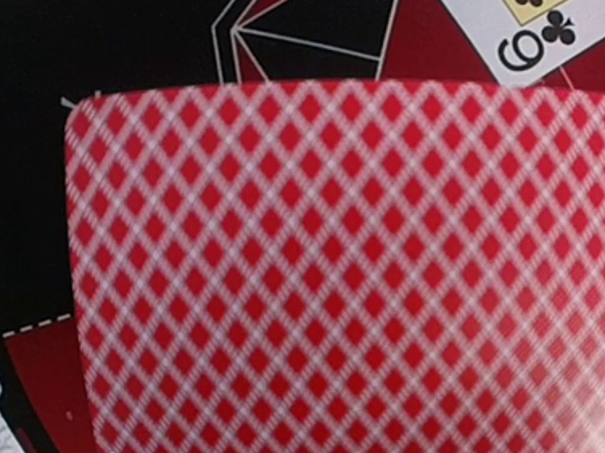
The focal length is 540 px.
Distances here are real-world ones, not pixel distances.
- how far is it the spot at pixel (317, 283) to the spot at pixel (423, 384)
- 15 mm
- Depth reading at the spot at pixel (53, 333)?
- 159 mm
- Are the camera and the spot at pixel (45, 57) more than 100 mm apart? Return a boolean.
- true
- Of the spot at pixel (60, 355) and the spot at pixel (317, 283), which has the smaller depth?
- the spot at pixel (317, 283)
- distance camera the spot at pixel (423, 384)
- 52 mm
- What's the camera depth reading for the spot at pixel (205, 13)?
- 148 mm
